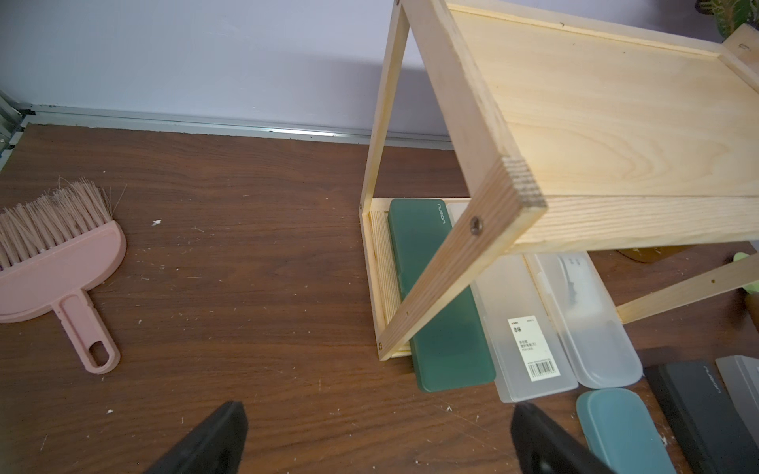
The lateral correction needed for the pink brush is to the left.
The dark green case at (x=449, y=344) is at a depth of 249 mm.
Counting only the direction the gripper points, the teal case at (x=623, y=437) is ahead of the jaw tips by 100 mm.
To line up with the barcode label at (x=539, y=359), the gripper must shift right.
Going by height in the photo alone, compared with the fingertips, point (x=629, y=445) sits lower.
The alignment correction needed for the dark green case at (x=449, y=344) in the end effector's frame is 65 mm right and 97 mm down.
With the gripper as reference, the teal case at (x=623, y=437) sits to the right.
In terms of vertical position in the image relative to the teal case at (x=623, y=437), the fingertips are further up.
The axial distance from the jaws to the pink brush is 193 mm.
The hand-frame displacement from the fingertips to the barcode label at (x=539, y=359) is 154 mm right, 115 mm down and 123 mm forward.
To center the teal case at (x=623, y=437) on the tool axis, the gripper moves 250 mm right and 192 mm down.
